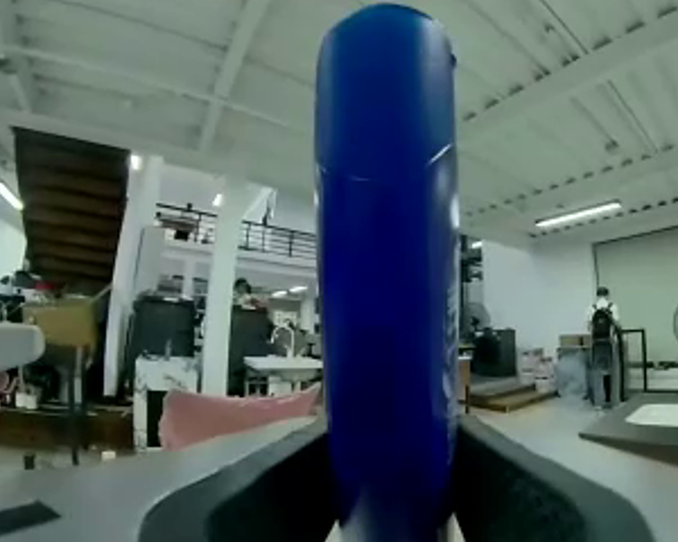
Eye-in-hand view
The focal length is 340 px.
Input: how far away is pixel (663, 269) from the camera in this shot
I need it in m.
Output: 3.512 metres
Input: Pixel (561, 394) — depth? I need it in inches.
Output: 175.5 inches
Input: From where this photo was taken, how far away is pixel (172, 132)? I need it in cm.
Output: 308.3 centimetres
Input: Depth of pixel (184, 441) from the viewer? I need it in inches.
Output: 49.2 inches
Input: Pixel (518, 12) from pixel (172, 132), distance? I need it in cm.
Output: 309.2 centimetres
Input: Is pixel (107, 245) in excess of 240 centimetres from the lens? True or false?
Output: True
